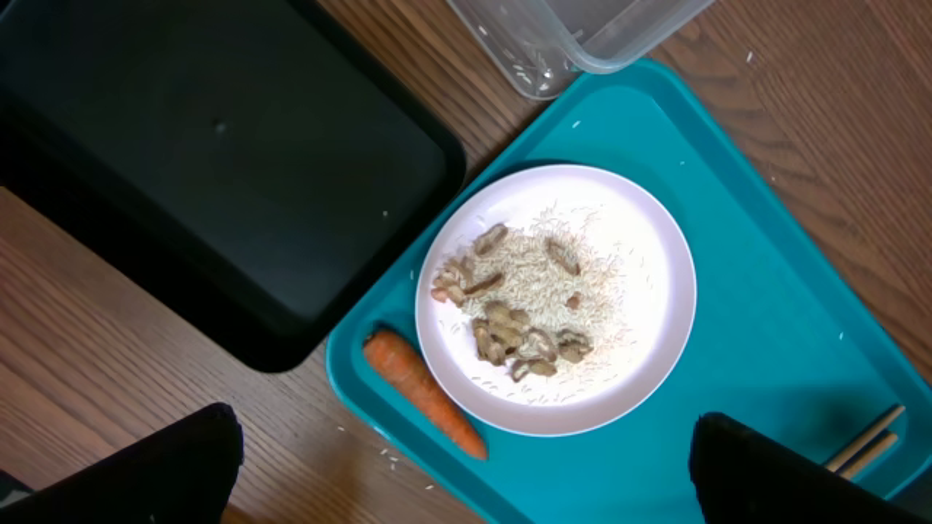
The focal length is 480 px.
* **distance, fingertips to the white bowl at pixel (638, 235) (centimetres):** 26
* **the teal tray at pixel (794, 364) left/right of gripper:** right
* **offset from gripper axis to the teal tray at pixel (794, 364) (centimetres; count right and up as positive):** (25, -15)
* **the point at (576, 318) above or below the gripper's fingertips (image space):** above
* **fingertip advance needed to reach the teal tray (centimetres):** 21
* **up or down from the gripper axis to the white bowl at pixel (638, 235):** down
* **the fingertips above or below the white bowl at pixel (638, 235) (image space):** below
